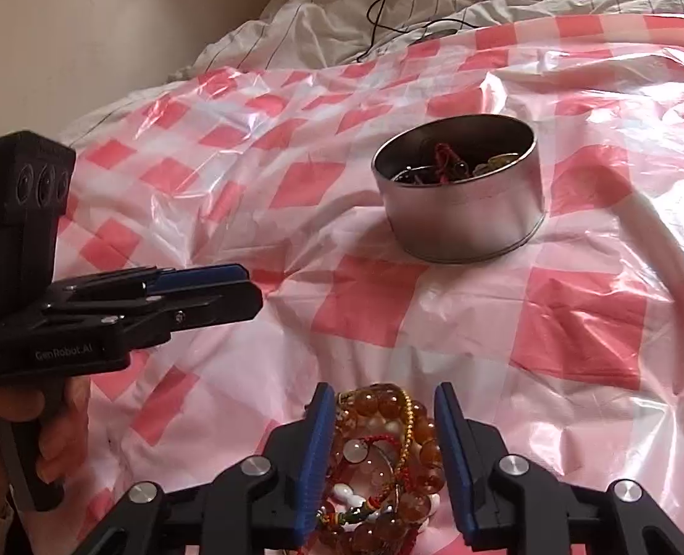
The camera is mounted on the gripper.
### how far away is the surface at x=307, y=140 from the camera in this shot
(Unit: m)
0.392 m

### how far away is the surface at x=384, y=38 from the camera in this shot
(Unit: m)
0.628 m

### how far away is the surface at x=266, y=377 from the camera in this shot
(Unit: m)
0.208 m

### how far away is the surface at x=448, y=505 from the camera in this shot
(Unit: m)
0.123 m

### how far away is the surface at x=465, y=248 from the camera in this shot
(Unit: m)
0.193 m

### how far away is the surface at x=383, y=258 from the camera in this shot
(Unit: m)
0.221 m

